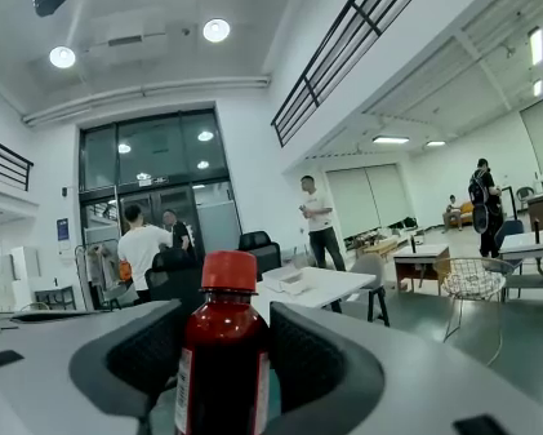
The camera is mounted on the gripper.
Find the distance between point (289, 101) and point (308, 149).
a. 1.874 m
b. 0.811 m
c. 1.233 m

c. 1.233 m

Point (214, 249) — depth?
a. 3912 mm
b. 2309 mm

a. 3912 mm

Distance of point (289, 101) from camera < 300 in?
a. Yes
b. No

a. Yes

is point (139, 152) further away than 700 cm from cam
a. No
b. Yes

a. No

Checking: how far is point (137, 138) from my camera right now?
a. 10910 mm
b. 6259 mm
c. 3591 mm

c. 3591 mm

